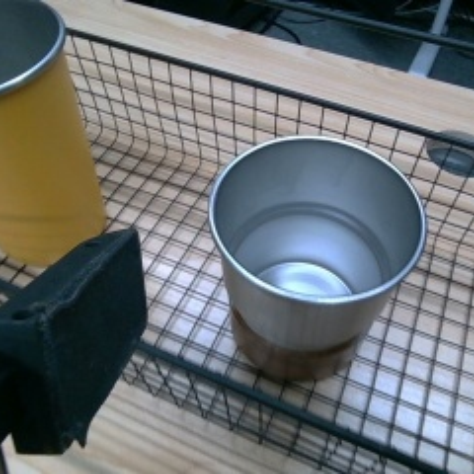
What does the steel cup at (318, 269) measure across? I need it in cm.

about 7.3cm

How much distance separates the camera from the steel cup at (318, 269)? I need it in cm.

about 22.7cm

